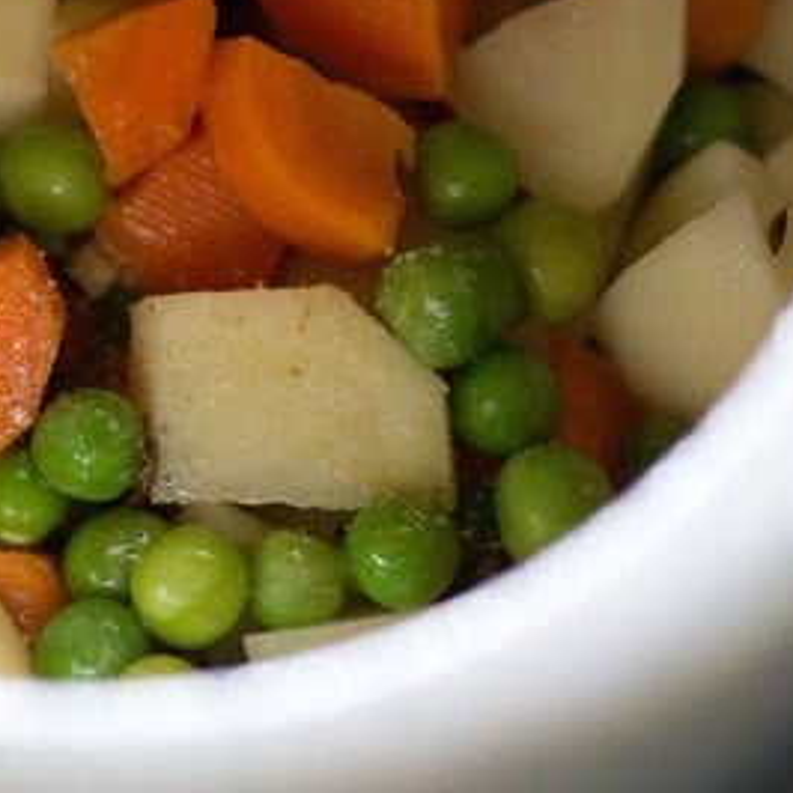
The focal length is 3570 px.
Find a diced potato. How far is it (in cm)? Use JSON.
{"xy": [284, 400], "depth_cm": 22.8}
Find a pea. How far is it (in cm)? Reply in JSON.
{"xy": [448, 299], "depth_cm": 23.2}
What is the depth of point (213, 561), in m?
0.229
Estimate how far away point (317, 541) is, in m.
0.230
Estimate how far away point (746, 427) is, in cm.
17.5
